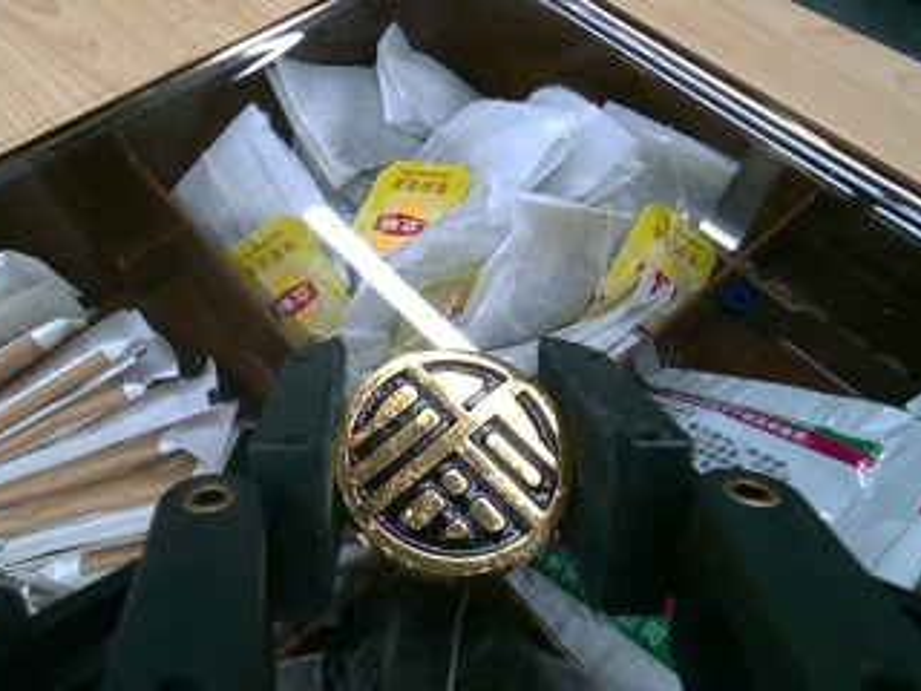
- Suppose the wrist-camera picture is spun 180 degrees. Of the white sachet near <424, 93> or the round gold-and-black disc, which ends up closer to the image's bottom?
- the white sachet
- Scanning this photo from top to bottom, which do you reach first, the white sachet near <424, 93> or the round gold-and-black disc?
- the white sachet
